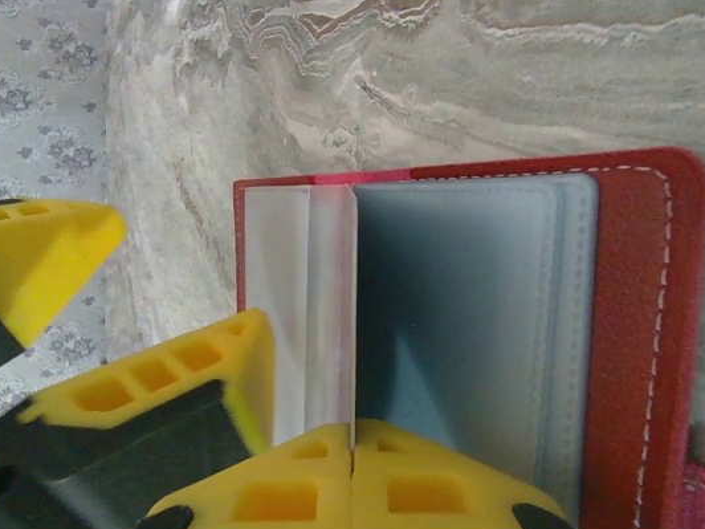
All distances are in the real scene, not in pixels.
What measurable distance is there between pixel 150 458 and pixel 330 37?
11.8cm

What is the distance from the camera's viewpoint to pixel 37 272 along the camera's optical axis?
0.193 meters

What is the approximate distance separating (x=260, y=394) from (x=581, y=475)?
0.079 meters

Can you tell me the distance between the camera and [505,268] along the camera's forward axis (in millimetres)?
86

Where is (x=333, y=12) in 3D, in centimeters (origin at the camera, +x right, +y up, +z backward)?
(-0.6, 7.2, -14.6)

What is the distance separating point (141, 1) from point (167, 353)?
1.160ft

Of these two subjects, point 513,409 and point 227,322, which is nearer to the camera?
point 513,409

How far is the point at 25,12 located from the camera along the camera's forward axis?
0.540 metres

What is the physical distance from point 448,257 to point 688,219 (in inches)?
1.52

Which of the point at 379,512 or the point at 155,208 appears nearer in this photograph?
the point at 379,512

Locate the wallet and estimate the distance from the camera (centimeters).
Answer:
(643, 332), 7.1 centimeters

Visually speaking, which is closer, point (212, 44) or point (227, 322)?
point (227, 322)

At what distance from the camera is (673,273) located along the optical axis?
0.222 feet

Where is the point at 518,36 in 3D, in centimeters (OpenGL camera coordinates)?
(3.0, 4.1, -9.2)

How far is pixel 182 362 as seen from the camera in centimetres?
12.4

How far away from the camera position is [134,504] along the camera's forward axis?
4.12 inches

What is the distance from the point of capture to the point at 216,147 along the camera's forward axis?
23.6cm

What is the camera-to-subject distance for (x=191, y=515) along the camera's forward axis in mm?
63
